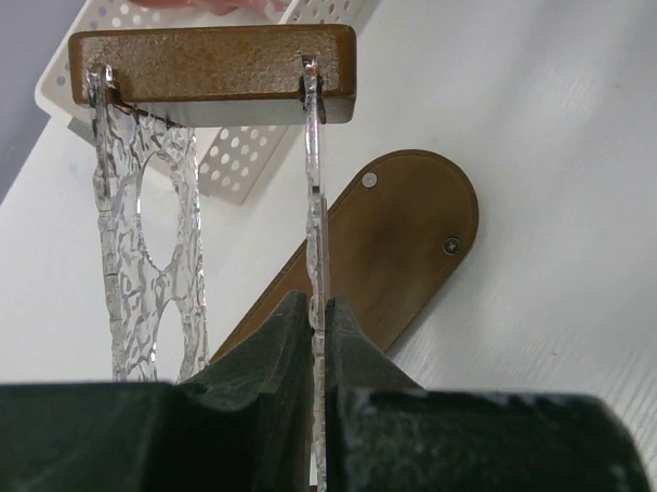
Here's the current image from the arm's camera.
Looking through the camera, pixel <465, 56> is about 14 in away.
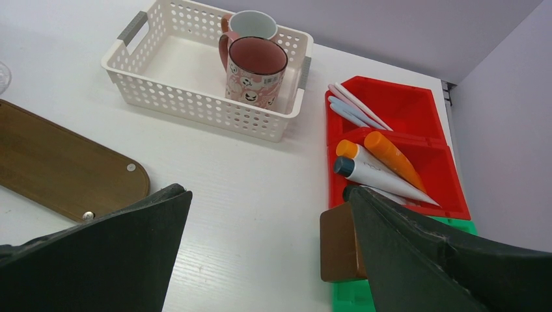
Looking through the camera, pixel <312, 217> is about 16 in away.
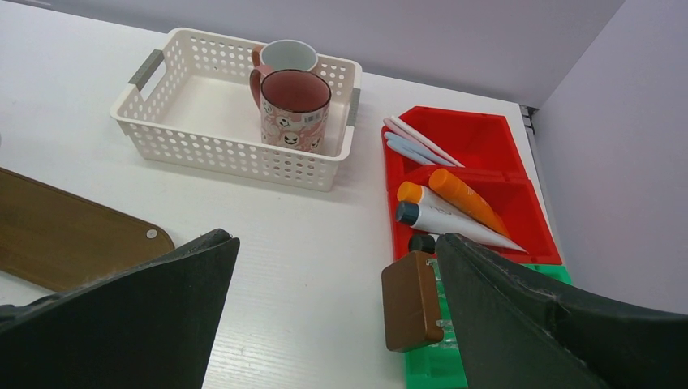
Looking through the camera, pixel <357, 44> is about 25 in away.
